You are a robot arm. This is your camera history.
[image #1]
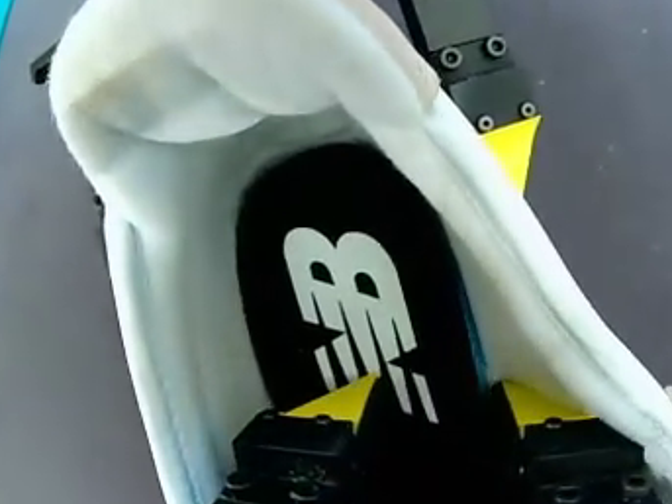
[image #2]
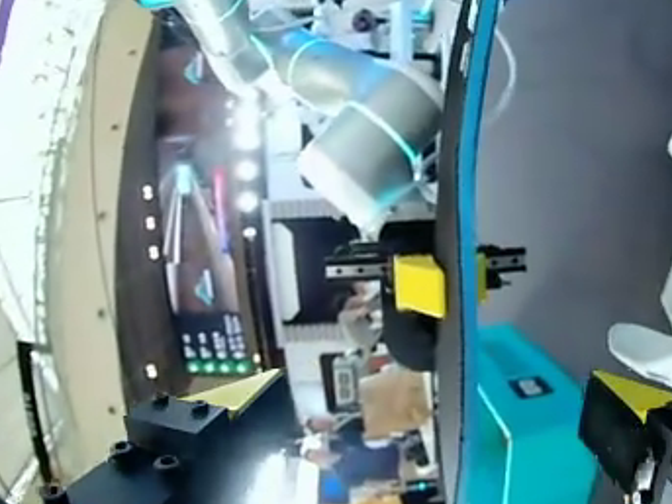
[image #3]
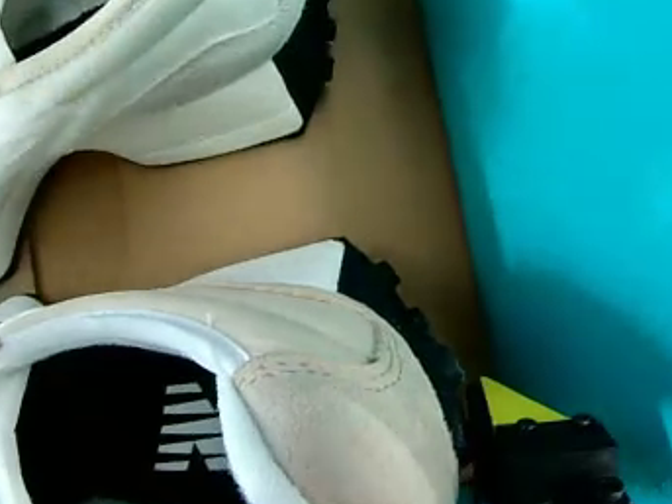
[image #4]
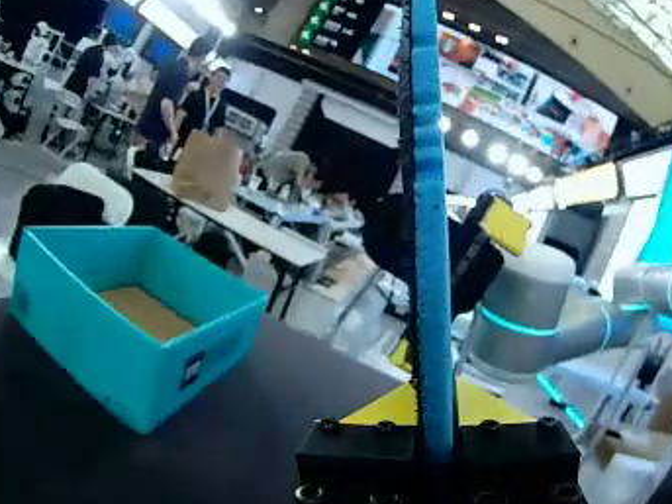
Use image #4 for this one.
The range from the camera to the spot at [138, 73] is 520.2 cm.
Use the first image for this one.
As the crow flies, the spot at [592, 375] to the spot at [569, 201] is 8.5 cm.
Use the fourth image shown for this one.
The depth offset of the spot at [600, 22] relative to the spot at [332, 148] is -240.1 cm.
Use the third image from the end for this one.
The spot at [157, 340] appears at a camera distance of 649.4 cm.
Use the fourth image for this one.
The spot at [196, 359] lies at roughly 54.9 cm from the camera.
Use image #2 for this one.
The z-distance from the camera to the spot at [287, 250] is 647.7 cm.
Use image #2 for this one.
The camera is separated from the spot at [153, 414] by 7.6 cm.
